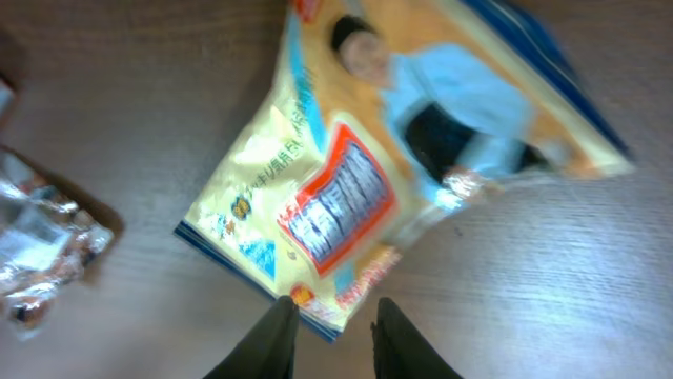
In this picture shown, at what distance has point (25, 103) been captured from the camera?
0.781 feet

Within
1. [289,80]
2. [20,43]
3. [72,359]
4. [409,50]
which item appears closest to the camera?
[409,50]

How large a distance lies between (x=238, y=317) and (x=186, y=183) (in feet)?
0.402

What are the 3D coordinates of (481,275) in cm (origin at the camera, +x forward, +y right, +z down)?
(20.5, 8.9, 5.2)

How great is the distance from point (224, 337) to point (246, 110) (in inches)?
8.23

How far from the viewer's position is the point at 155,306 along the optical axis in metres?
0.306

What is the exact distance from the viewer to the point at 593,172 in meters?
0.162

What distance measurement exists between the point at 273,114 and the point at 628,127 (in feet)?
0.537

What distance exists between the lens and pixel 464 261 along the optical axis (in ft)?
0.669

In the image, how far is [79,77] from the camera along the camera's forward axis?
0.711 ft

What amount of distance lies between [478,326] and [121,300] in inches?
12.13

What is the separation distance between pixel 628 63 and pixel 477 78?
0.068 metres

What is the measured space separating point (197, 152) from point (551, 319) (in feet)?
0.801

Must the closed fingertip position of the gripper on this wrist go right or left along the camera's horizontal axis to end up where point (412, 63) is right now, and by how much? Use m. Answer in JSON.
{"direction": "right", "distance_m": 0.032}

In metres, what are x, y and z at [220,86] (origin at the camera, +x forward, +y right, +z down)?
(0.195, -0.065, -0.058)

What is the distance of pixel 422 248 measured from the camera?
0.208 meters

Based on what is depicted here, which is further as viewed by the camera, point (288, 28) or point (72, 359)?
point (72, 359)

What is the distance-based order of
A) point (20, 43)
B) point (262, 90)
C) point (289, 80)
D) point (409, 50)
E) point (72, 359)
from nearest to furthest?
point (409, 50)
point (289, 80)
point (262, 90)
point (20, 43)
point (72, 359)

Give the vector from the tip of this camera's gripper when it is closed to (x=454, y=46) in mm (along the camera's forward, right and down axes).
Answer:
(38, 48, -90)

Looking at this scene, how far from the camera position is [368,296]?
0.236 metres

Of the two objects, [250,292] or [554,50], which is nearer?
[554,50]

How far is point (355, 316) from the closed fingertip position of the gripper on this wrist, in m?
0.163

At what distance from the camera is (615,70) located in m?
0.144

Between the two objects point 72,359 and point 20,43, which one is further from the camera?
point 72,359

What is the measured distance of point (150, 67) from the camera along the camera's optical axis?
0.658ft

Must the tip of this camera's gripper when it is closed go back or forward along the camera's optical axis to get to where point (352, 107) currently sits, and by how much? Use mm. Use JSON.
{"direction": "forward", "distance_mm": 57}

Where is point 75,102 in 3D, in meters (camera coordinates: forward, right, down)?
(0.226, -0.173, -0.058)
